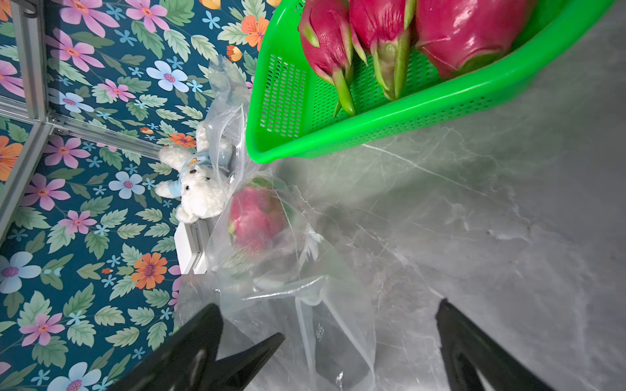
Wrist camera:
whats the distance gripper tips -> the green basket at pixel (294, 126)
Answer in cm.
Around 33.6 centimetres

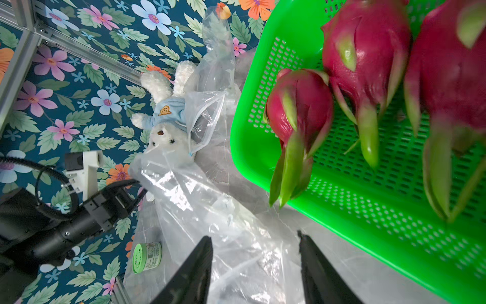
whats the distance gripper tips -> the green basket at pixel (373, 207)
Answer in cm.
Around 14.2 centimetres

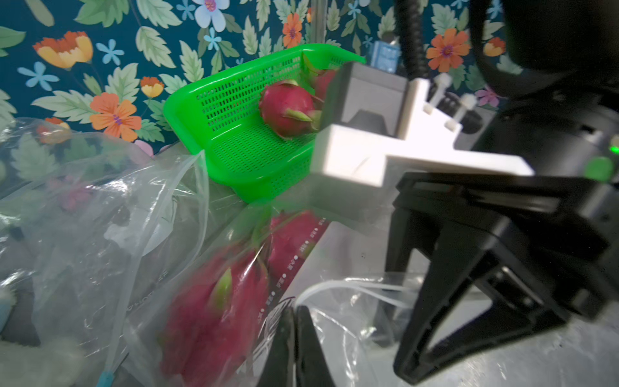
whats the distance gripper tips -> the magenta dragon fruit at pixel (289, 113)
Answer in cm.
Around 33.6 centimetres

